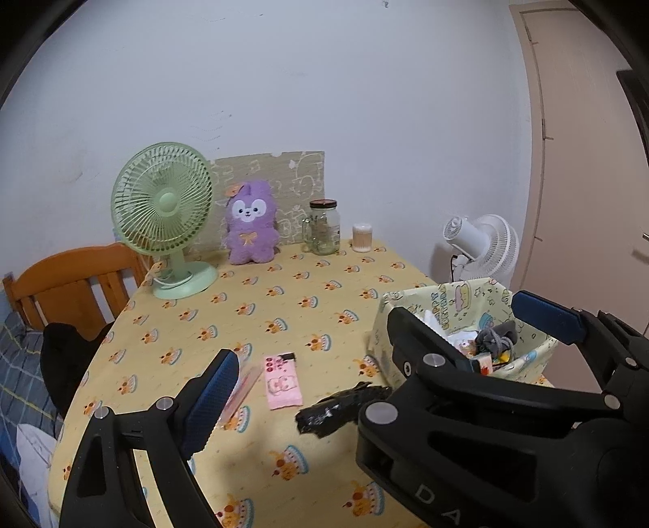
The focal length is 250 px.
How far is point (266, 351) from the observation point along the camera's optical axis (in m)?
0.346

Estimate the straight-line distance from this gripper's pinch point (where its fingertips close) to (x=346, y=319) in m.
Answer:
0.284

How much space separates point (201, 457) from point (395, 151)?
0.870m

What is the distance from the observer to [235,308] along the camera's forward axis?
0.443 metres

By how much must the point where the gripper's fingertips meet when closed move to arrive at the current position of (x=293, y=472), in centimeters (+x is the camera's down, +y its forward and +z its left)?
(14.4, 5.7, 3.3)

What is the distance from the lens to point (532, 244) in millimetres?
933

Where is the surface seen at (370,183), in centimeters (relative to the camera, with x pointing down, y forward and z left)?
(-31.6, 73.7, -13.5)

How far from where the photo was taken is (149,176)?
1.075 ft

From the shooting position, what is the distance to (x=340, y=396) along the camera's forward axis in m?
0.232

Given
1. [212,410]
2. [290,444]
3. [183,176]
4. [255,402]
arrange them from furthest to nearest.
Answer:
[183,176] → [255,402] → [290,444] → [212,410]

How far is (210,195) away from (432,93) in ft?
2.619

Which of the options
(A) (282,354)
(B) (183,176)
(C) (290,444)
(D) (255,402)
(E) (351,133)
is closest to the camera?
(C) (290,444)

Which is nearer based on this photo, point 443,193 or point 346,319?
point 346,319

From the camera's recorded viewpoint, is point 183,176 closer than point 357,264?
Yes

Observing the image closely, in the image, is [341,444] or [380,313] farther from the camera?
[380,313]

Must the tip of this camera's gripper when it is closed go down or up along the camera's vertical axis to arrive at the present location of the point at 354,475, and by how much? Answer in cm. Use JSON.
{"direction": "down", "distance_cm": 14.5}

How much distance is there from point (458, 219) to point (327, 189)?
436mm

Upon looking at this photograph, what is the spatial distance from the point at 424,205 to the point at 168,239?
796mm

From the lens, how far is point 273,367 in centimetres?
30.5

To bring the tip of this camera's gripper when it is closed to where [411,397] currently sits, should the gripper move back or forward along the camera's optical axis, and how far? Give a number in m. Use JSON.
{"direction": "back", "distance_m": 0.072}

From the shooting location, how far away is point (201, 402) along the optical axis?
76mm

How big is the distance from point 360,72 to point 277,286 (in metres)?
0.685

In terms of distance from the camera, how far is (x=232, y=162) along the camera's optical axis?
599 millimetres

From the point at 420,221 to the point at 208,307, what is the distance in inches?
29.39

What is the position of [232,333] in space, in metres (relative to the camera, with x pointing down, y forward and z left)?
(0.079, 0.379, 0.153)

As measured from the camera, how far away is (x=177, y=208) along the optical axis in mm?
381

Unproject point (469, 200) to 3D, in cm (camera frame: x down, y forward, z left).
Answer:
(-34.1, 86.0, -57.6)
